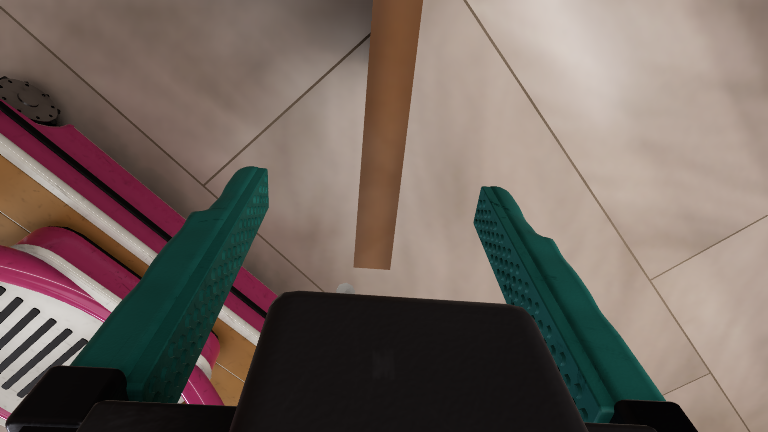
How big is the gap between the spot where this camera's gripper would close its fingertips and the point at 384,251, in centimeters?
4.6

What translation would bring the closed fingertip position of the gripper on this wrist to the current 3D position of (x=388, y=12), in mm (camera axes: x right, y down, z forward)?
(5, -67, -11)

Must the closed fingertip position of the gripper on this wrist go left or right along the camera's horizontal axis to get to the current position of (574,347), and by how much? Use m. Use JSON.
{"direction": "right", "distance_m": 0.045}

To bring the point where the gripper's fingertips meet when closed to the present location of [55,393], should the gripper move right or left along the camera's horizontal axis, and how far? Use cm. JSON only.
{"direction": "left", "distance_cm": 4.8}

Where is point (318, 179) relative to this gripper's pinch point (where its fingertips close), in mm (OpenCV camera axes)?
(-128, -66, 704)

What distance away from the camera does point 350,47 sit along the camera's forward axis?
0.76 metres

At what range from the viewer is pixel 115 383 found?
71mm

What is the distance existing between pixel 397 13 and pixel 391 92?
28 millimetres

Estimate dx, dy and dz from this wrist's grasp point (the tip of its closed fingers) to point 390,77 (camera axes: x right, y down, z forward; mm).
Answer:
(6, -46, 0)

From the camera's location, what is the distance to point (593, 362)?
89mm

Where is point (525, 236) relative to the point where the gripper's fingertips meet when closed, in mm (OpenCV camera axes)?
(47, 14, -36)

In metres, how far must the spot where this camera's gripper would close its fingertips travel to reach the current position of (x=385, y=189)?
0.02

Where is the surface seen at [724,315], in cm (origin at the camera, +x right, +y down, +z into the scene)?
(83.6, 24.4, 106.2)

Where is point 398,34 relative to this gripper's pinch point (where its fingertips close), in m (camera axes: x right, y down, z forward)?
(0.009, -0.060, -0.007)

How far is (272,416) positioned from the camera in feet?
0.12

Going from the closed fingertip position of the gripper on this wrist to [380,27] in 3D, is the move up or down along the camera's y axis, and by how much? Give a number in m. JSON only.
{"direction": "up", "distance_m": 0.062}

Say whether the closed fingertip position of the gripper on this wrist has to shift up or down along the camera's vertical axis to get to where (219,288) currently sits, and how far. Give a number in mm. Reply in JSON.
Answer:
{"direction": "down", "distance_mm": 27}

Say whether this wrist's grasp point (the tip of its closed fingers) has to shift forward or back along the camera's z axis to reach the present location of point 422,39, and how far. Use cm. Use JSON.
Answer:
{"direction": "forward", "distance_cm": 58.3}
